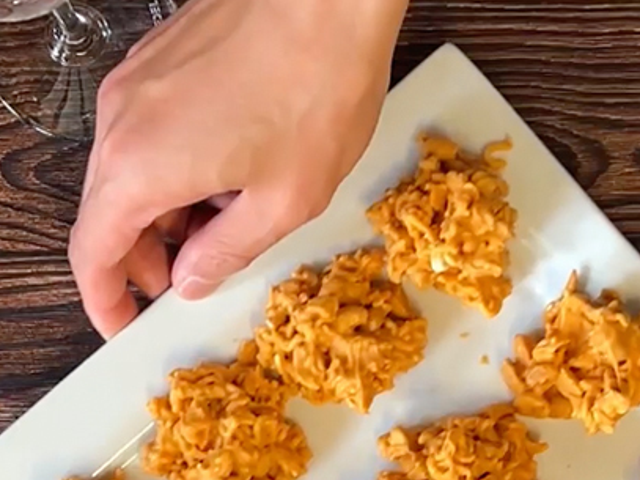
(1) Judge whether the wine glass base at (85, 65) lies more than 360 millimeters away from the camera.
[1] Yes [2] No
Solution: 1
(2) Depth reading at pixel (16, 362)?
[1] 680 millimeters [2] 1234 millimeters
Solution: 1
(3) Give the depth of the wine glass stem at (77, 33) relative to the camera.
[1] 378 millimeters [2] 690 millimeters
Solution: 2
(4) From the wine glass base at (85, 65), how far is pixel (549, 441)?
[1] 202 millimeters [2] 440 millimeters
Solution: 1
